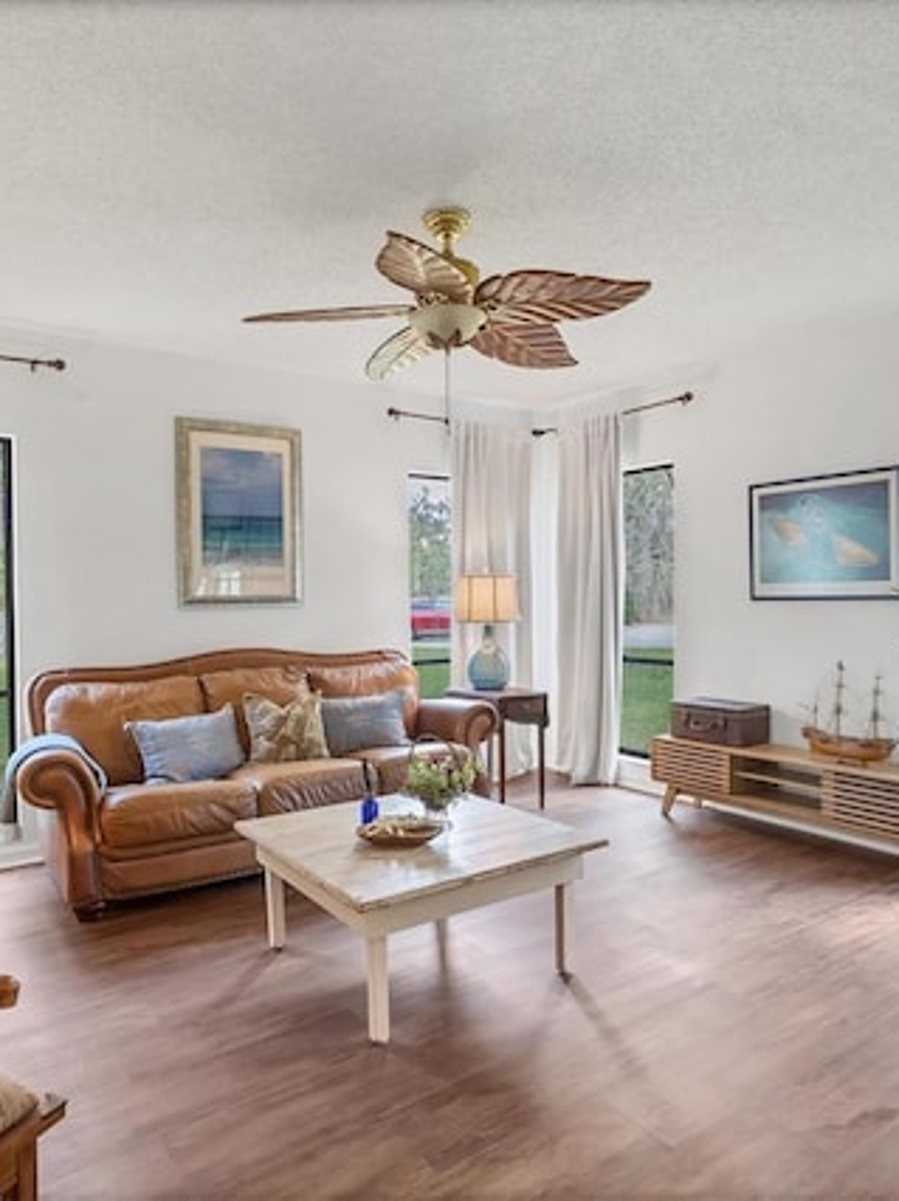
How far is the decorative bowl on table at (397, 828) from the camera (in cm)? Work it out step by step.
Edges: (356, 831), (445, 831)
Real span: about 30.8 cm
Apparent span = 445 - 356 = 89 px
Focal length: about 810 px
Distance = focal length * real span / apparent span = 810 * 30.8 / 89 = 280.3 cm
